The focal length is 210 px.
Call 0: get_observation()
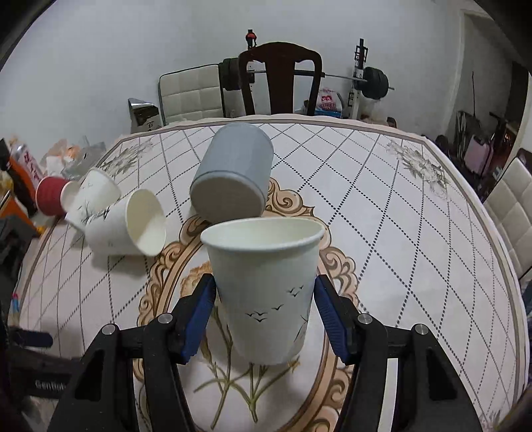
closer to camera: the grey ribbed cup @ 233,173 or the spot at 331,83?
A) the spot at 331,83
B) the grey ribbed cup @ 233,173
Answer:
B) the grey ribbed cup @ 233,173
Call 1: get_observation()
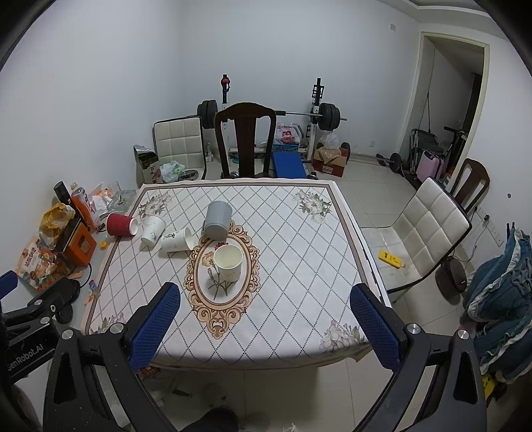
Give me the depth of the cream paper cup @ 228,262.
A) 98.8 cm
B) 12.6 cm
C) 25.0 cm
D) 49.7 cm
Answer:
D) 49.7 cm
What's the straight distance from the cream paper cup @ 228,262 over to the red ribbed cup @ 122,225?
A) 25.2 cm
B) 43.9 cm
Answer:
B) 43.9 cm
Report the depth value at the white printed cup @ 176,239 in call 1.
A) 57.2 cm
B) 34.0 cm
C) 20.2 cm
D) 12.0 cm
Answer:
A) 57.2 cm
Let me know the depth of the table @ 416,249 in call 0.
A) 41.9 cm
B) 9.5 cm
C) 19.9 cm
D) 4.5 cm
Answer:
C) 19.9 cm
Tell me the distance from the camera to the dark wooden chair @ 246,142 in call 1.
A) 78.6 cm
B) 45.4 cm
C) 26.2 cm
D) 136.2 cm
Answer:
D) 136.2 cm
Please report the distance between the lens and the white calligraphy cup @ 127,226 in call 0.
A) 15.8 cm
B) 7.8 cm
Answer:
A) 15.8 cm
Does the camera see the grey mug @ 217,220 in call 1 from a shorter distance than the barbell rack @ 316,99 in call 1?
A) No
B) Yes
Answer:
B) Yes
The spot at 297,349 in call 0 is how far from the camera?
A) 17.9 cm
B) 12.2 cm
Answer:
B) 12.2 cm
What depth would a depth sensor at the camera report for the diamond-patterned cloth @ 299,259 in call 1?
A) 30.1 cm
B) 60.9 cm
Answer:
B) 60.9 cm
